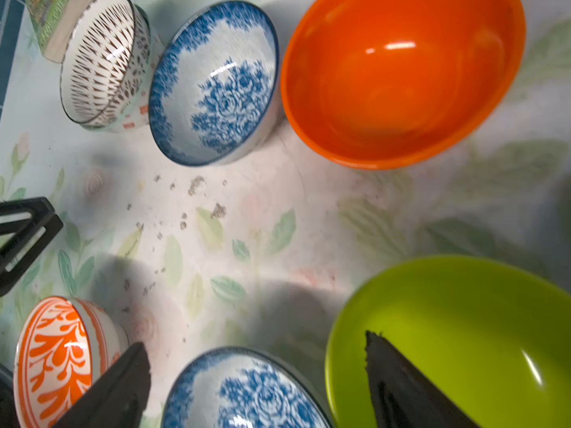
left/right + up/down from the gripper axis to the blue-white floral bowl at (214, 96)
1.4 inches left, then 2.1 inches up

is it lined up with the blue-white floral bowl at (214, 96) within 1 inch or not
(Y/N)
N

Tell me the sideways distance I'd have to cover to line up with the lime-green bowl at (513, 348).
5.4 inches right

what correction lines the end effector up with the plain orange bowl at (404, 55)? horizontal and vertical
3.8 inches right, then 3.4 inches up

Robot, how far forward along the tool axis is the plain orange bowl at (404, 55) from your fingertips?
5.2 inches

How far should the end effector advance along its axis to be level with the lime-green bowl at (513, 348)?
1.3 inches

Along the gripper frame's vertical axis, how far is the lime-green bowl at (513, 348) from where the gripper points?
1.7 inches down

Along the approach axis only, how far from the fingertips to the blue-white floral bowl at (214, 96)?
7.7 inches

